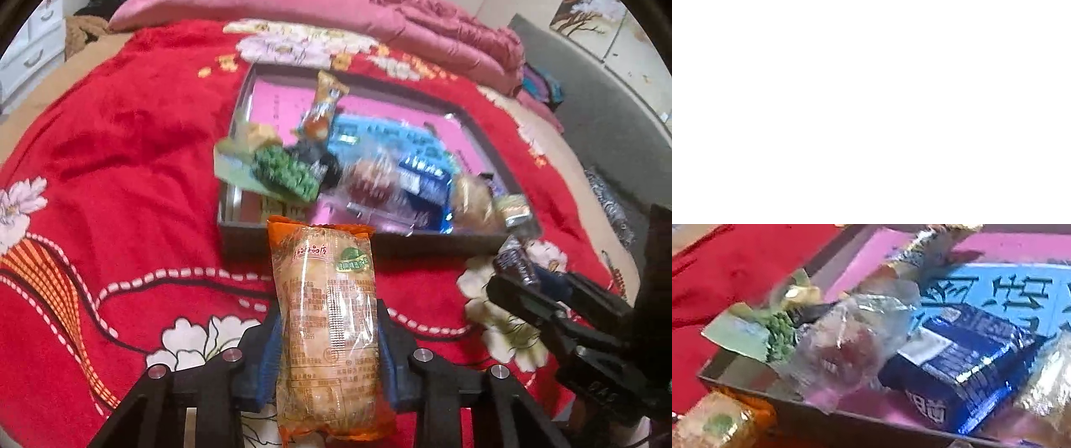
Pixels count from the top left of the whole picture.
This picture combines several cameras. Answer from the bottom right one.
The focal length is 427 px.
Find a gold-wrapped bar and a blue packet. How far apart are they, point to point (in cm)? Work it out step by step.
Gold-wrapped bar: at (929, 242), depth ≈ 27.7 cm
Blue packet: at (964, 367), depth ≈ 18.1 cm
Gap across the image ≈ 9.2 cm
Depth gap = 27.7 − 18.1 = 9.6 cm
Distance = √(gap across the image² + depth gap²) = √(9.2² + 9.6²) = 13.3 cm
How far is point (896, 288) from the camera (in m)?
0.21
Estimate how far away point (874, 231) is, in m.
0.35
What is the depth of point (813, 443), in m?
0.21
